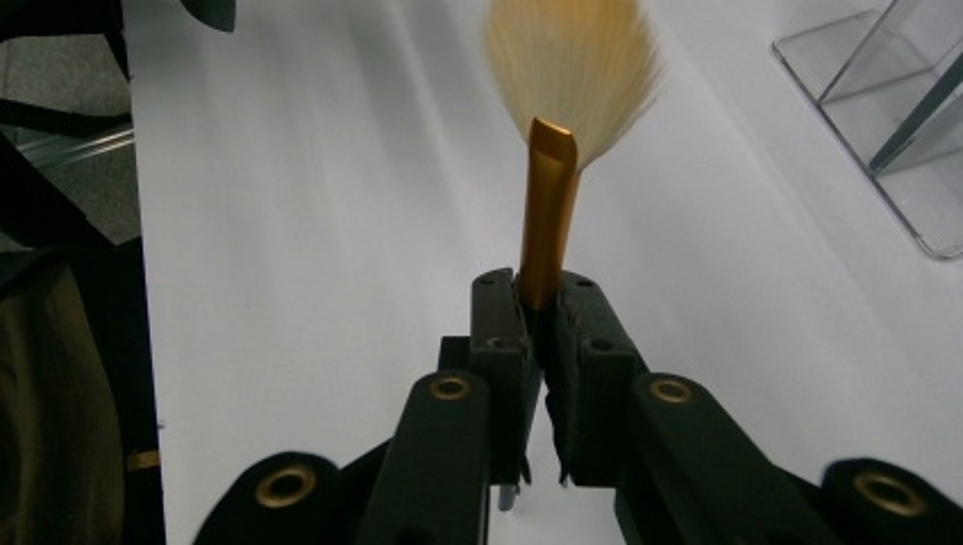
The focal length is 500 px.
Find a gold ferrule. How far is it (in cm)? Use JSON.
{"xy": [548, 205], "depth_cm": 8.5}
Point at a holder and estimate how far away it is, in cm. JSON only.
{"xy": [898, 126], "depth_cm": 19.3}
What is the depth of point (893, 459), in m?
0.167
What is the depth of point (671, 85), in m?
0.239
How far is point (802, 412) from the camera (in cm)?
17.6
